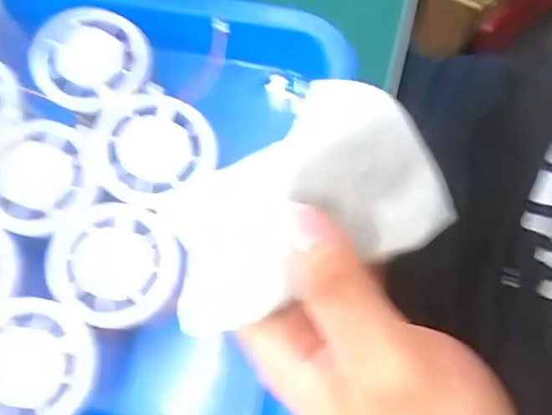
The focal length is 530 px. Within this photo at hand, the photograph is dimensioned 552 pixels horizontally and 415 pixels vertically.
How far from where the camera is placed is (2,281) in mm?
237

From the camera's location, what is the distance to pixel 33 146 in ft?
0.839

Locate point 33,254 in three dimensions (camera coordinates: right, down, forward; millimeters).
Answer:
(-111, 22, 243)

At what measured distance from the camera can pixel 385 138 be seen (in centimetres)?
21.4

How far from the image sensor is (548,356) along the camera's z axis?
285 mm

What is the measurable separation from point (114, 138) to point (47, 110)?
0.040 metres

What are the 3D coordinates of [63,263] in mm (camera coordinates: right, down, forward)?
(-98, 26, 243)

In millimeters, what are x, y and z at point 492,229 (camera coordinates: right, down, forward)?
(138, 14, 336)

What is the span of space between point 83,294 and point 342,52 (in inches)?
7.67

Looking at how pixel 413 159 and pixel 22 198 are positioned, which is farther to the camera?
pixel 22 198

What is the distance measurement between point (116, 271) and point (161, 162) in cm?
5.6

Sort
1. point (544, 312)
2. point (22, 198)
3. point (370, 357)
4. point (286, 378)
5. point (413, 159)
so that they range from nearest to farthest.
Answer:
point (370, 357), point (286, 378), point (413, 159), point (22, 198), point (544, 312)

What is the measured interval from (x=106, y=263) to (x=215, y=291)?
5.5cm

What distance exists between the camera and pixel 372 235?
0.223 metres

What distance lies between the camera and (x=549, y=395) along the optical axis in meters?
0.287

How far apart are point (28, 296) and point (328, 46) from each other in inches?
8.16

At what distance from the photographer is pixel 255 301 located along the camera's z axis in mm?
220

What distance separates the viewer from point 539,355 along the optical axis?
28.7 centimetres

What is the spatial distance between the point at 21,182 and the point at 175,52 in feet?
0.420

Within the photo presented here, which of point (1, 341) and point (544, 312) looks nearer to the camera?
point (1, 341)

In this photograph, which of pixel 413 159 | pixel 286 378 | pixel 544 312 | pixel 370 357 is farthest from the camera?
pixel 544 312

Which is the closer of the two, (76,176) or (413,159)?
(413,159)

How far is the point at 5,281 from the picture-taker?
0.778 feet
